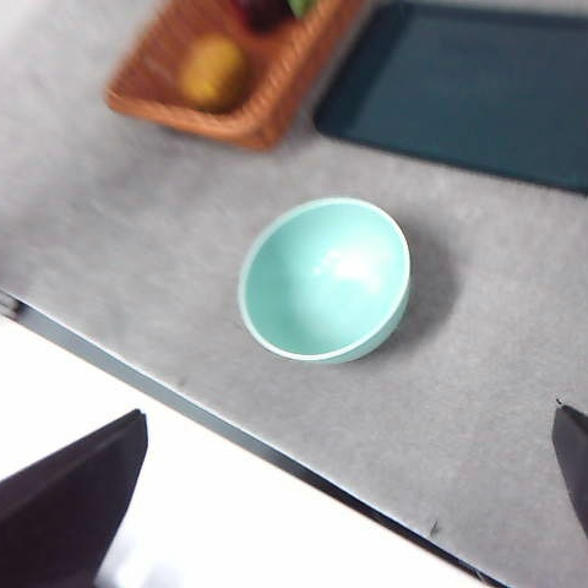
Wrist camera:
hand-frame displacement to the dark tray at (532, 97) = Right 143 mm, up 57 mm, forward 358 mm
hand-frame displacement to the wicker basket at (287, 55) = Left 52 mm, up 89 mm, forward 393 mm
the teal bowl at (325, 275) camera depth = 417 mm
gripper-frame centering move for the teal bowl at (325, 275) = Left 20 mm, down 66 mm
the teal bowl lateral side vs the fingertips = Left
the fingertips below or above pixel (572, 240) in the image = Below
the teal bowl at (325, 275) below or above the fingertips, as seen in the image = Above
